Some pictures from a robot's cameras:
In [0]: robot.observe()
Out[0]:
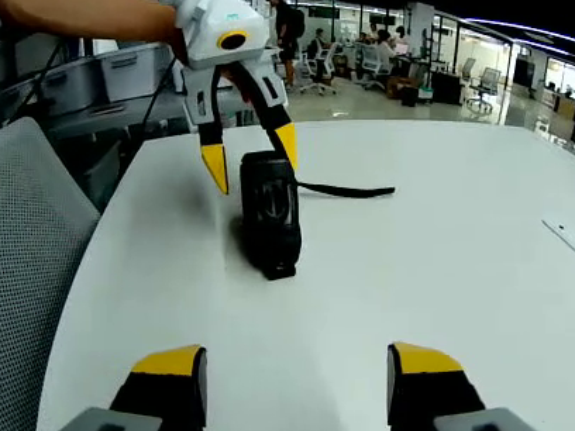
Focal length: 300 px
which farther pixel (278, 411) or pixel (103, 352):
pixel (103, 352)
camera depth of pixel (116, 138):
147.6 cm
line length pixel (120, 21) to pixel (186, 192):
23.0 cm
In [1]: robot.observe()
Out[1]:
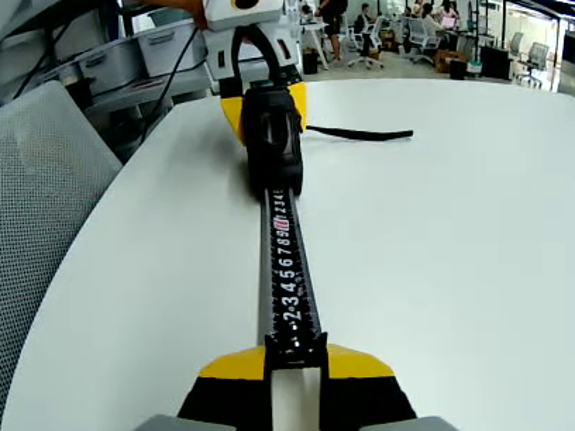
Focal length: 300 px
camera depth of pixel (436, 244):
19.1 cm
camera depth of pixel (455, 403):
10.6 cm
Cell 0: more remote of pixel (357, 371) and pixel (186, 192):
pixel (186, 192)
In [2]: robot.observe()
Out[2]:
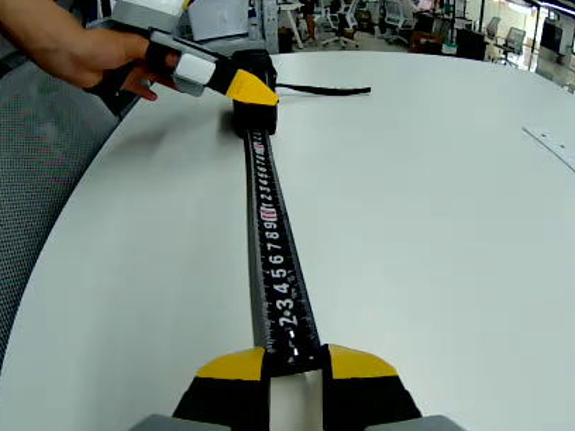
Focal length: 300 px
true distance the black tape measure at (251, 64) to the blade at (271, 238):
19.0 cm
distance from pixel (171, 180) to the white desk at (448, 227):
23.2 cm
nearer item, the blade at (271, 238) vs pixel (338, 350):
pixel (338, 350)
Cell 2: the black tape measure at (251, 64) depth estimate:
26.9 cm
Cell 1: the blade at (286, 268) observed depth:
16.6 cm
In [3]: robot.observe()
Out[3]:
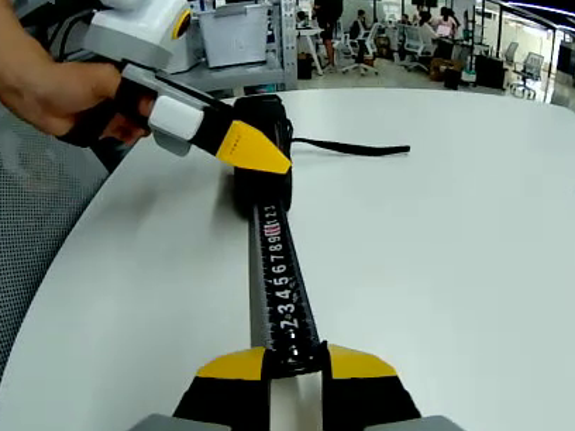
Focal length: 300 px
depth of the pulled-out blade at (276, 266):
15.6 cm
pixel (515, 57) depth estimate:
377.3 cm
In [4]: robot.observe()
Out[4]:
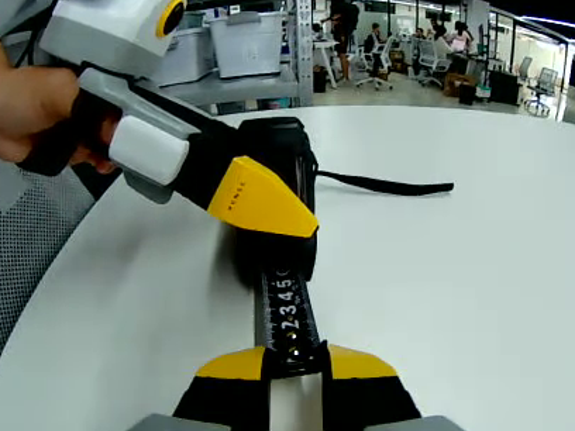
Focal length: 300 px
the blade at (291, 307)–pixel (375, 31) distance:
594.0 cm
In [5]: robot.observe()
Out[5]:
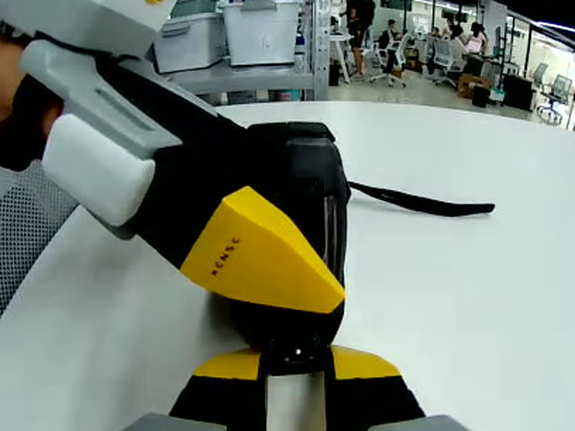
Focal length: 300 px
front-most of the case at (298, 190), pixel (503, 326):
the case at (298, 190)
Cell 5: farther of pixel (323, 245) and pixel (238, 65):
pixel (238, 65)
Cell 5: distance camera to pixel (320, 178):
10.4 cm
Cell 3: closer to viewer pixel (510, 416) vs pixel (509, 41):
pixel (510, 416)
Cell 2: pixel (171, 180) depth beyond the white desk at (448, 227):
6.2 cm
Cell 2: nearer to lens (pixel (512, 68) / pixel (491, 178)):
pixel (491, 178)
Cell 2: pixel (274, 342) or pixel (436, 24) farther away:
pixel (436, 24)
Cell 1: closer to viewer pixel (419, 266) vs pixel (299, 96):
pixel (419, 266)
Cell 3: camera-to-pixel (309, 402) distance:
12.4 cm
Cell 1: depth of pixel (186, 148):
36.8 cm
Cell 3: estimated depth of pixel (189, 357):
14.6 cm
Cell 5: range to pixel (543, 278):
14.5 cm
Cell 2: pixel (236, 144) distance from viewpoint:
29.4 cm
